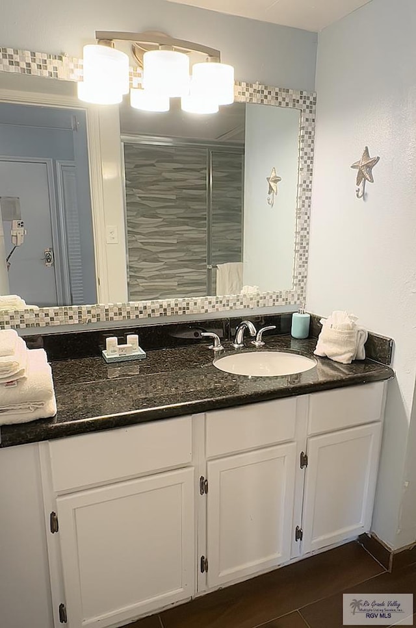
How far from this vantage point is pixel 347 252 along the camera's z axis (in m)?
1.78

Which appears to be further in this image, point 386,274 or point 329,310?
point 329,310

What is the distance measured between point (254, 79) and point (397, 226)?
0.85m

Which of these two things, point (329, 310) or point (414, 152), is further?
point (329, 310)

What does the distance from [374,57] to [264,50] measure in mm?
445

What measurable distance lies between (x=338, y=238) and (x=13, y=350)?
1.33 meters

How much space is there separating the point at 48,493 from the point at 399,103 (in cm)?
168

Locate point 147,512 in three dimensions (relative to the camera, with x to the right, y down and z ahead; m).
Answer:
(-0.19, 0.62, 1.34)

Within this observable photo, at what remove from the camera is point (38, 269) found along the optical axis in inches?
63.2

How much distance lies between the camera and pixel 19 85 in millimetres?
1483

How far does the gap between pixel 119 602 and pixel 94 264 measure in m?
1.18

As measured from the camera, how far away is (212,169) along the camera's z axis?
180 cm

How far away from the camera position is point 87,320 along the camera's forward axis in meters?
1.71

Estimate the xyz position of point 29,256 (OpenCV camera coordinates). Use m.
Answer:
(-0.66, -0.21, 1.58)

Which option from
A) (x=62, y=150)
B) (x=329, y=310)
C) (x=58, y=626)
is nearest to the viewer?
(x=58, y=626)

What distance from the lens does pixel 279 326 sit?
2.03 meters

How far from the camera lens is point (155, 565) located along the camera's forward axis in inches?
54.9

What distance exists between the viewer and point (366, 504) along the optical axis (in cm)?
174

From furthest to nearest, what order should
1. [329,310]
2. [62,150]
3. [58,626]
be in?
[329,310]
[62,150]
[58,626]

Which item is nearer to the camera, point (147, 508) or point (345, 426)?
point (147, 508)

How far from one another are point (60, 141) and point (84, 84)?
0.21 meters

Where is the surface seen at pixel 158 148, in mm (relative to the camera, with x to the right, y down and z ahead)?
(-194, -656, 1700)

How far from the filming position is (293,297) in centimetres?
204
